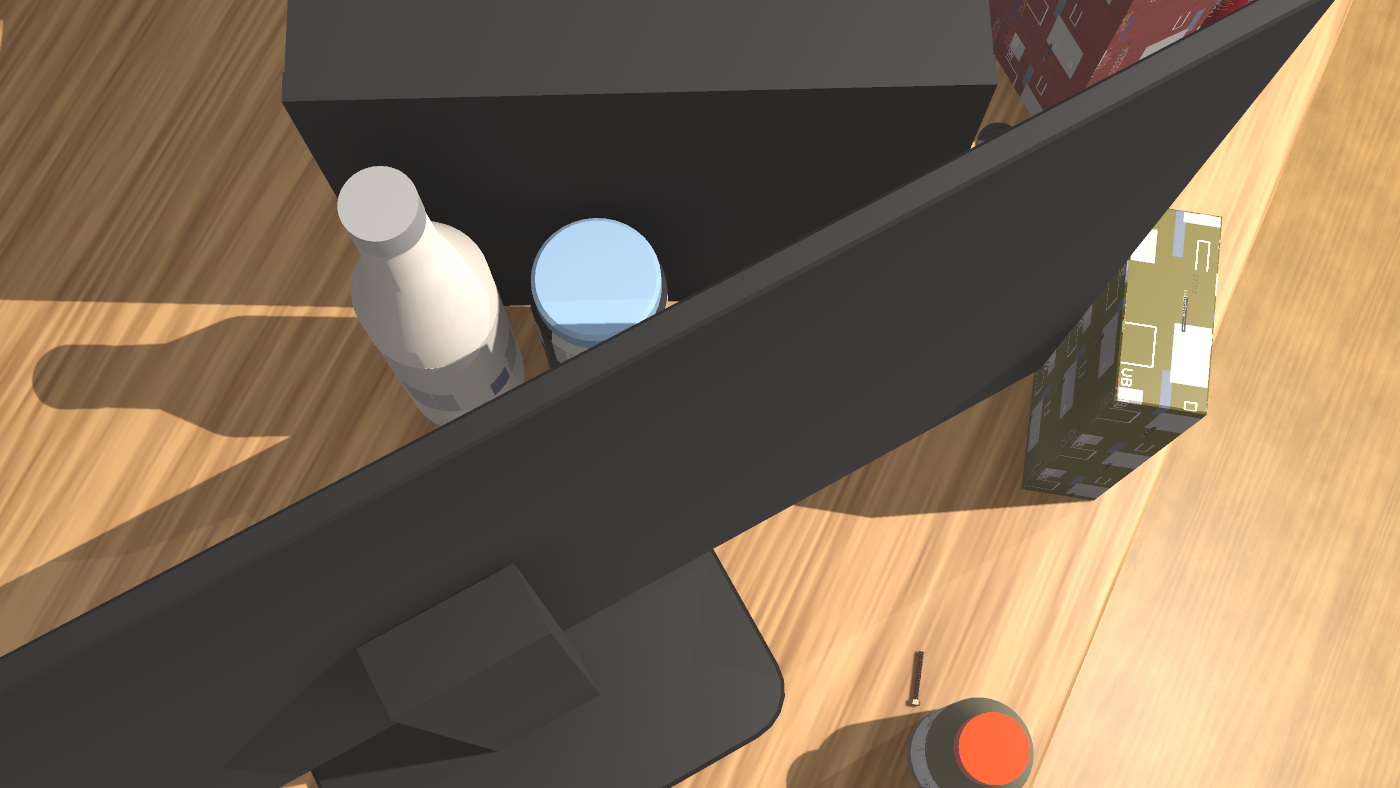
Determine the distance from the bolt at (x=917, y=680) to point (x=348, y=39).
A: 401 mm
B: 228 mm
A: 401 mm
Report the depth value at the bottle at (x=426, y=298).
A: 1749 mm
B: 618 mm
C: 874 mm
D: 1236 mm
B: 618 mm
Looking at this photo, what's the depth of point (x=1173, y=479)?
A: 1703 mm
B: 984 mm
A: 1703 mm
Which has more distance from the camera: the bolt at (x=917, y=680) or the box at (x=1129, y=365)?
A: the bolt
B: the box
A: the bolt
